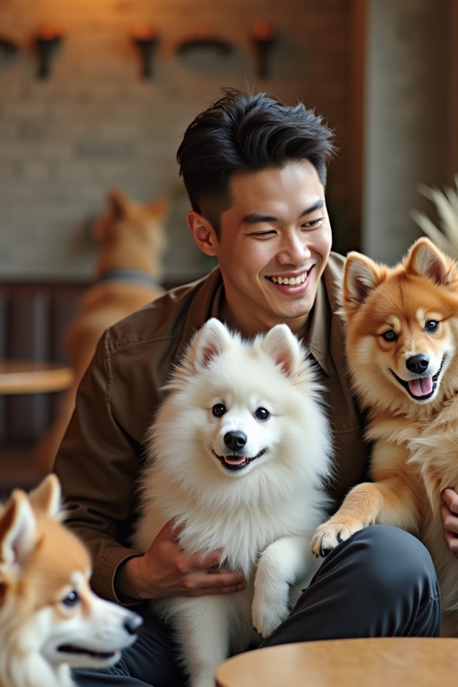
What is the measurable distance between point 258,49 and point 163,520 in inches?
158

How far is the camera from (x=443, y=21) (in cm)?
435

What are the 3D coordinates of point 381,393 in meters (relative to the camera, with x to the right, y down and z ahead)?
(0.28, 0.09, 1.84)

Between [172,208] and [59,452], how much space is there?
138 inches

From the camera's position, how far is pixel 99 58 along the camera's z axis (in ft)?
17.7

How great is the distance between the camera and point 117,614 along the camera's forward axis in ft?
4.53

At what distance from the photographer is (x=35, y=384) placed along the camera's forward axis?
3650 millimetres

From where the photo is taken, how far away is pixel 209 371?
71.4 inches

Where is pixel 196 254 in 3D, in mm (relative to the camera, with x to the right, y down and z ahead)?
(-181, -489, 5457)

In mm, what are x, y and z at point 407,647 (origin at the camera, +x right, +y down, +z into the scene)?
(248, 423, 1378)

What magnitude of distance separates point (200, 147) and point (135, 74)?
3.61m

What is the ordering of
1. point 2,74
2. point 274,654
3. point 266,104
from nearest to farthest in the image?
point 274,654 → point 266,104 → point 2,74

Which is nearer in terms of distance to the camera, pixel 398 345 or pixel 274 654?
pixel 274 654

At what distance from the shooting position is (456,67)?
4034 millimetres

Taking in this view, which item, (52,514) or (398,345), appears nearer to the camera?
(52,514)

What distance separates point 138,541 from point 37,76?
401cm

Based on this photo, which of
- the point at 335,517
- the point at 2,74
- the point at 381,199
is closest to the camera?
the point at 335,517

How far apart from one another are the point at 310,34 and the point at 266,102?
3.61 metres

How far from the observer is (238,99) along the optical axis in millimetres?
2036

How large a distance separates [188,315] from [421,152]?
260 cm

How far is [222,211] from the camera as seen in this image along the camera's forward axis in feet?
6.62

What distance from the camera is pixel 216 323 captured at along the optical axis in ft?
5.93

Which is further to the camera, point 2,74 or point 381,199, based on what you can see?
point 2,74
